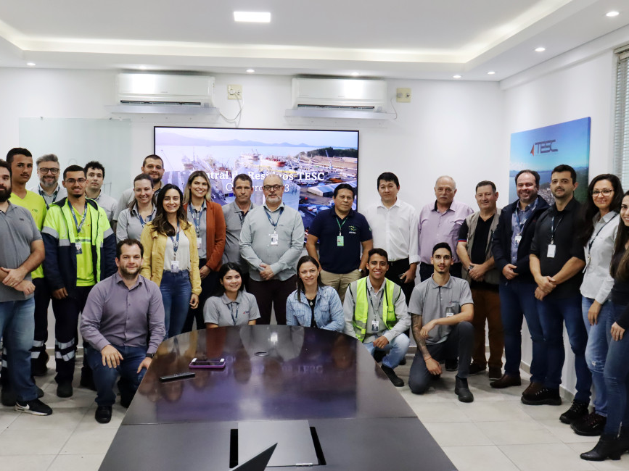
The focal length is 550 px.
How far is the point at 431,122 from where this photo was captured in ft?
20.5

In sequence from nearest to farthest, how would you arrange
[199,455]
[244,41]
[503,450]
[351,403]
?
[199,455] → [351,403] → [503,450] → [244,41]

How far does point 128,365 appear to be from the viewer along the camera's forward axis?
4.08 meters

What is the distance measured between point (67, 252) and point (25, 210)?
508 millimetres

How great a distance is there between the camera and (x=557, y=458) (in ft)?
11.6

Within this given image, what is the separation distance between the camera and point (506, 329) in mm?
4883

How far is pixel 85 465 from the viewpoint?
3.37 meters

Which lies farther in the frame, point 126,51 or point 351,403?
point 126,51

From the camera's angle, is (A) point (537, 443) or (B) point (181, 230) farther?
(B) point (181, 230)

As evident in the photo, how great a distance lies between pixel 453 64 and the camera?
5.82 meters

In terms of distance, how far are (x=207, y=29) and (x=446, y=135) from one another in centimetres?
289

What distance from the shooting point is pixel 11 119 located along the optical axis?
576 cm

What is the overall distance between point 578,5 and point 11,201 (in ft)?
14.2

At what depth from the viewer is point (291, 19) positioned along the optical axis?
15.3 ft

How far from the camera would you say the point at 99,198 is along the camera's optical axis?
207 inches

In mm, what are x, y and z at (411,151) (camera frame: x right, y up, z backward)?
(1094, 951, -6231)

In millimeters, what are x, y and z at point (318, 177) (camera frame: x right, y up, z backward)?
(48, 637, -6106)

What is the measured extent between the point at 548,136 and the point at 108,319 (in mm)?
4206

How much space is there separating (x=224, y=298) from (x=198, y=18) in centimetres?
235

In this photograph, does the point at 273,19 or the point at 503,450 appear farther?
the point at 273,19

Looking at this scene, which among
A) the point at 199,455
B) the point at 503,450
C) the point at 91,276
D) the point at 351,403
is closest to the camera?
the point at 199,455

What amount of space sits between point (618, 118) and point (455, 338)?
219cm

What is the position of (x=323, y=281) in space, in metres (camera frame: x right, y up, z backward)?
(0.09, -0.44, -5.33)
